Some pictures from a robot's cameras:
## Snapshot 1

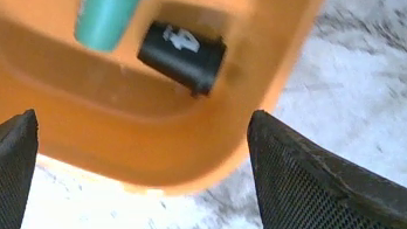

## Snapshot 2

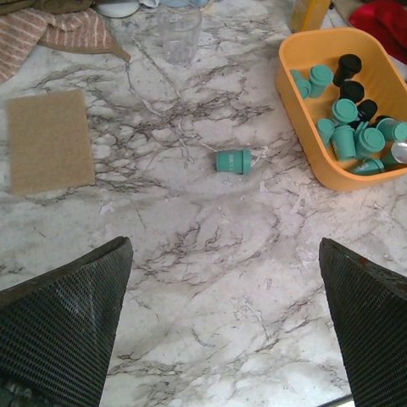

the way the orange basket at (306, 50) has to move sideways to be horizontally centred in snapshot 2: left.
